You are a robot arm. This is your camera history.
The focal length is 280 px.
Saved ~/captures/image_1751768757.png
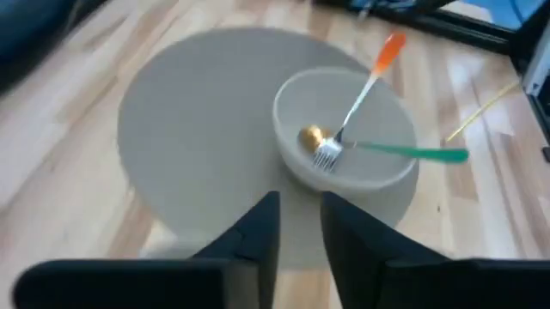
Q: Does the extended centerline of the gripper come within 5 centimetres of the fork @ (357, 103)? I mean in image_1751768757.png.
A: No.
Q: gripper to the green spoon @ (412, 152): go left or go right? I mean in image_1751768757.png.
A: Right.
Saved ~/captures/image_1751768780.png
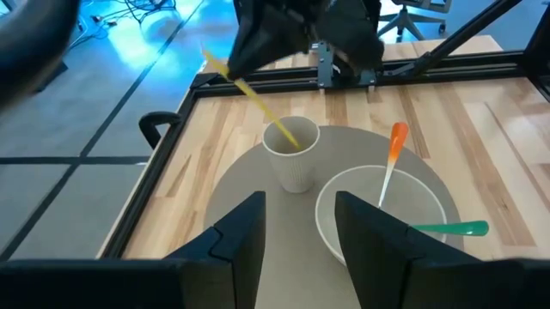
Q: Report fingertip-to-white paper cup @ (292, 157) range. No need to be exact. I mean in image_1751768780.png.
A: About 27 centimetres.
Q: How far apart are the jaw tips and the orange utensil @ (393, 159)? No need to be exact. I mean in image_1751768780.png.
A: About 31 centimetres.
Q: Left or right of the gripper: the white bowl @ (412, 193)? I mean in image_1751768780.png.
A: Right.
